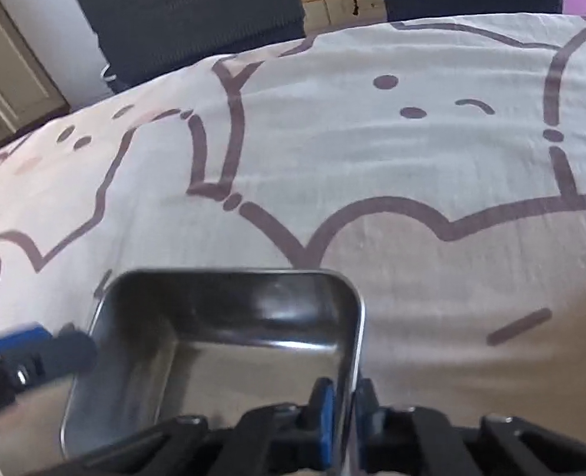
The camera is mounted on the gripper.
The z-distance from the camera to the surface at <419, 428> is 8 centimeters.
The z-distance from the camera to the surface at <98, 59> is 189 centimeters.
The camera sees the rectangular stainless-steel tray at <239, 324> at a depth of 19 centimeters.
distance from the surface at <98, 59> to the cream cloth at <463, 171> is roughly 215 centimeters
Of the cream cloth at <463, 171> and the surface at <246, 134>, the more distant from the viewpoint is the surface at <246, 134>.
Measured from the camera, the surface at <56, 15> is 166 centimeters away.
